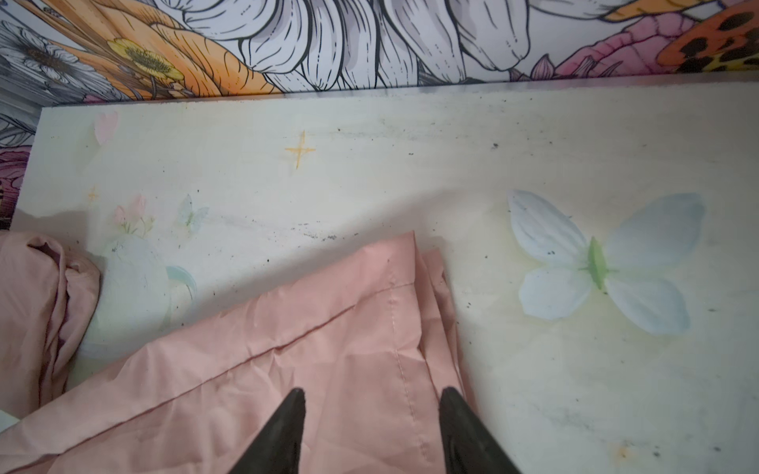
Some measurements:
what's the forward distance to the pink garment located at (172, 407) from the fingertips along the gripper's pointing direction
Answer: About 9.3 cm.
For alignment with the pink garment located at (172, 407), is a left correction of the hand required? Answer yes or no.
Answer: yes
